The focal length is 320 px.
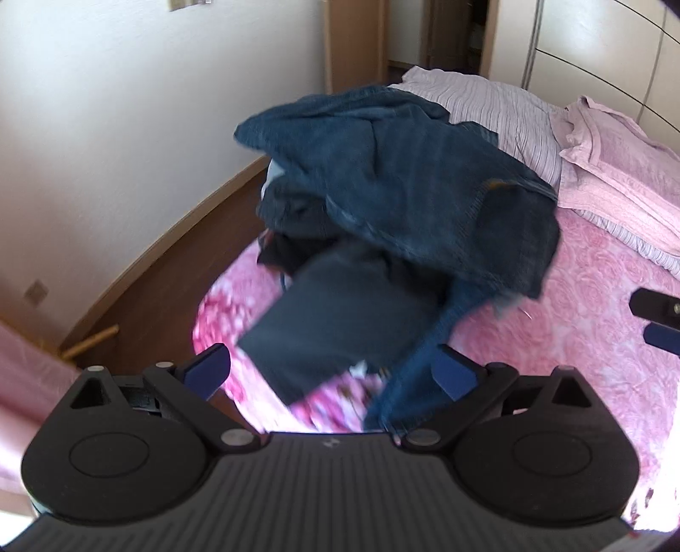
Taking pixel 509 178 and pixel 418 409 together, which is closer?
pixel 509 178

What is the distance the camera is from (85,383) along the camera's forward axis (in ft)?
0.24

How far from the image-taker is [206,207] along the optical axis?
149.2 cm

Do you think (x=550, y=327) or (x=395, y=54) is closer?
(x=550, y=327)

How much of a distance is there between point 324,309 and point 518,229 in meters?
0.24

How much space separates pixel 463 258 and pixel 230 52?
4.507ft

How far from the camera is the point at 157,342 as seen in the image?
3.578ft

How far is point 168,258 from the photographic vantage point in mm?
1350

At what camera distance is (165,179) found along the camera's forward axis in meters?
1.21

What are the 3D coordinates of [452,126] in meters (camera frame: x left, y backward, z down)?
(-0.150, -0.342, -0.191)

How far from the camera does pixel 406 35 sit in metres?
2.33

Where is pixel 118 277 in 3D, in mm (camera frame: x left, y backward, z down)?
(946, -1179, -10)

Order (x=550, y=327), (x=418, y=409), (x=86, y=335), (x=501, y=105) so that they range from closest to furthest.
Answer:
(x=418, y=409) → (x=550, y=327) → (x=501, y=105) → (x=86, y=335)

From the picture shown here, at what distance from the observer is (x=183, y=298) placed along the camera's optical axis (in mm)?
1220

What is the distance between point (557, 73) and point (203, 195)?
224.2 cm

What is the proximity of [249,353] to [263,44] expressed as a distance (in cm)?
144.8

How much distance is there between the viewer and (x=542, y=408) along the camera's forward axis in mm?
64

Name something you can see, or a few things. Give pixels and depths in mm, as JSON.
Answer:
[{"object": "white wall", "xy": [128, 106], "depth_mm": 857}, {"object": "pink floral bedspread", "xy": [596, 322], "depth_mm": 537}, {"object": "lilac folded quilt", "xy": [502, 111], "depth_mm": 824}]
